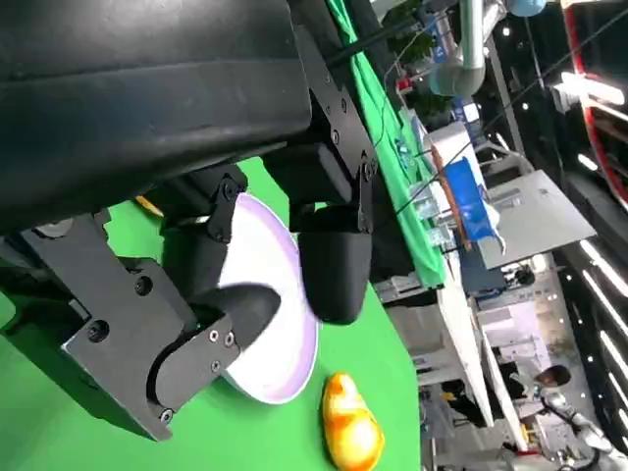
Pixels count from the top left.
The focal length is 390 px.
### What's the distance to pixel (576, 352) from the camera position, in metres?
4.082 metres.

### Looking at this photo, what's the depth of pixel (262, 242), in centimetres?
41.1 centimetres.

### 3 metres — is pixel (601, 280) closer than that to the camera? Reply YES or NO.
NO.

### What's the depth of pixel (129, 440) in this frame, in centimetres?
21.4 centimetres.

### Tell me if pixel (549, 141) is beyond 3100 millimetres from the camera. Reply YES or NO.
YES.

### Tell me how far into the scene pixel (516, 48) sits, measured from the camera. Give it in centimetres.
481.6 centimetres.

